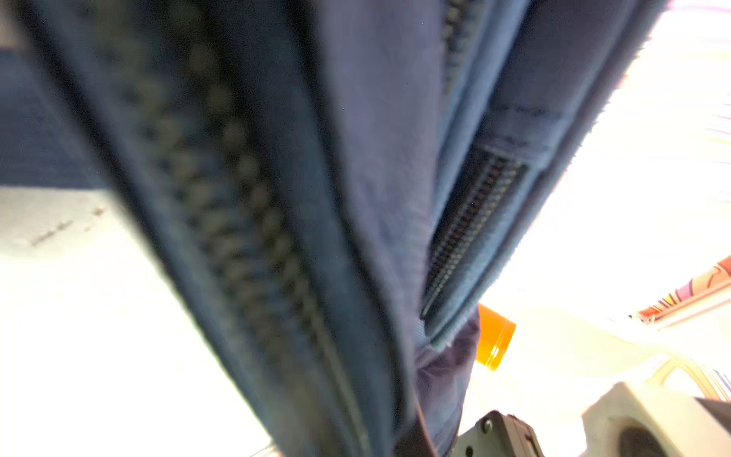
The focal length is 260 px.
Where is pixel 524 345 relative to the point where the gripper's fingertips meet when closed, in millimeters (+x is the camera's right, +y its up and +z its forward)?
(431, -258, 599)

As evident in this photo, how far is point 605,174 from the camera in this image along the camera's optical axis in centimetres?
48.6

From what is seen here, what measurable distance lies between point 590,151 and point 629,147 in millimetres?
51

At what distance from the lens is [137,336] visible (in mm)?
104

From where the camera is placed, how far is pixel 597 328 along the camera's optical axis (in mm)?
677

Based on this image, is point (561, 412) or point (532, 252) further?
point (532, 252)

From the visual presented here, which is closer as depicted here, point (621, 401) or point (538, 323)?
point (621, 401)

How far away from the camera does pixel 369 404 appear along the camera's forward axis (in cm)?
7.2

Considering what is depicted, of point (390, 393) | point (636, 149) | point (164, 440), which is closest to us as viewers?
point (390, 393)

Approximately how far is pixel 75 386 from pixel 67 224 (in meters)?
0.060

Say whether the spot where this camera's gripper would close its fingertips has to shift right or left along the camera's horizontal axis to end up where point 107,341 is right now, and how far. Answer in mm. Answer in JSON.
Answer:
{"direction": "left", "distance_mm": 98}

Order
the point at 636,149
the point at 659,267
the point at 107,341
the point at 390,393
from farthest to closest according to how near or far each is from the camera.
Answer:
the point at 659,267
the point at 636,149
the point at 107,341
the point at 390,393

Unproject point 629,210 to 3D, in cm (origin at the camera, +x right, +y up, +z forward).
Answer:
(52.4, 2.6, 50.7)

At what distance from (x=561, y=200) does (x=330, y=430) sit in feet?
2.270

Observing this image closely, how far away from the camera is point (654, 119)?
0.391 metres

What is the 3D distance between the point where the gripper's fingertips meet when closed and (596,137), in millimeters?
576

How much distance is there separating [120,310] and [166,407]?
0.209 feet

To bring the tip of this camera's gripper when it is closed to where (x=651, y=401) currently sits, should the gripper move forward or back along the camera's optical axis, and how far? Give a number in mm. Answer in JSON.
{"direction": "back", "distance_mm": 18}

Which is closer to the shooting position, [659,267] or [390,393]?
[390,393]

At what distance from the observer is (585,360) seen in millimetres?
646

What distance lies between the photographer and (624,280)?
63.4cm

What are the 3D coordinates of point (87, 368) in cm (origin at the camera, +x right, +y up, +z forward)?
(-10.3, -4.9, 9.4)

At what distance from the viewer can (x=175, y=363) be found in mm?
122

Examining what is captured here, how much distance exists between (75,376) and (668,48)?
617 millimetres

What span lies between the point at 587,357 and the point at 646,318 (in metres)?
0.176

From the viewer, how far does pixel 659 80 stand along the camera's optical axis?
358mm

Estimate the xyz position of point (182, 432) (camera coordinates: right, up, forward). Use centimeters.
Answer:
(-10.2, -10.8, 14.1)
